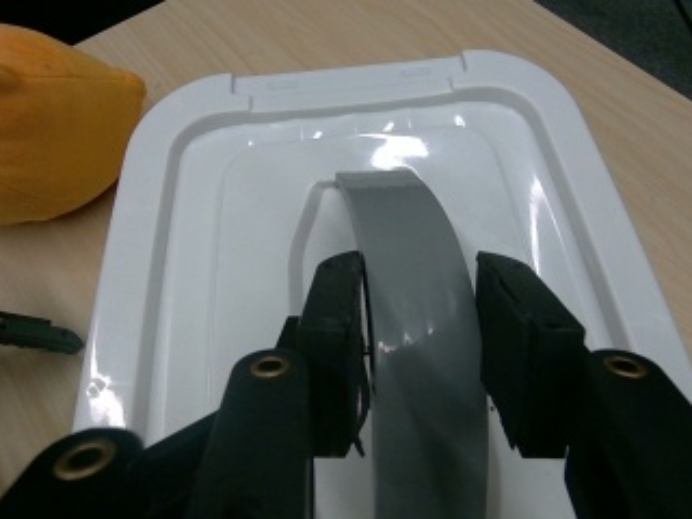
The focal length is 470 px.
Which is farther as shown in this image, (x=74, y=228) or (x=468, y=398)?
(x=74, y=228)

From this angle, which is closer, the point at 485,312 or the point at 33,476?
the point at 33,476

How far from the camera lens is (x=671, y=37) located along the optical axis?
1.253 metres

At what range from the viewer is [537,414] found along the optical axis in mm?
76

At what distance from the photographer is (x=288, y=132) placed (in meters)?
0.245

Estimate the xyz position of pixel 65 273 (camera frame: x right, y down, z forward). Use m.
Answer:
(-0.178, 0.009, 0.310)

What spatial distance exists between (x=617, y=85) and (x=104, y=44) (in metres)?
0.419

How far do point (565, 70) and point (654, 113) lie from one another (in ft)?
0.242

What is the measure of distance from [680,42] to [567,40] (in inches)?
48.37

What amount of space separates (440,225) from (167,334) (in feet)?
0.447

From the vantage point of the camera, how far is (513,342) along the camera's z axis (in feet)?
0.261

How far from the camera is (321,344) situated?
0.075 meters

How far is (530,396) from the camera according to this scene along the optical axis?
0.075m

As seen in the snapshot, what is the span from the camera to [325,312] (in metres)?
0.080

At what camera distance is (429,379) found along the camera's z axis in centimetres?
9.2

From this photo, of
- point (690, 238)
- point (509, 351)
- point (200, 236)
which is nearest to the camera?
point (509, 351)

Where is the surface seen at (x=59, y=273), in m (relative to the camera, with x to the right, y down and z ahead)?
(-0.182, 0.009, 0.311)
